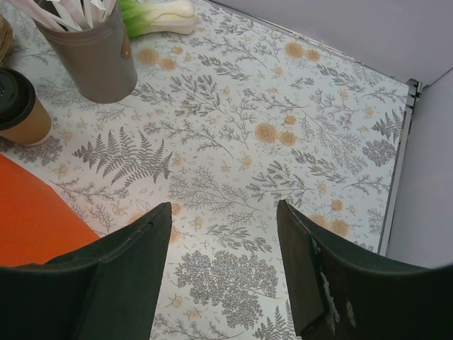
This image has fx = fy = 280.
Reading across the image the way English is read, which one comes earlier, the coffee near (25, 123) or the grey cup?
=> The coffee.
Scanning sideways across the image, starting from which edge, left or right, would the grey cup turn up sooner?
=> Left.
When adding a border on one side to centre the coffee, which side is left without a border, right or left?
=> Right.
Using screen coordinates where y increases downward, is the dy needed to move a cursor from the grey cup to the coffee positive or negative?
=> Positive.
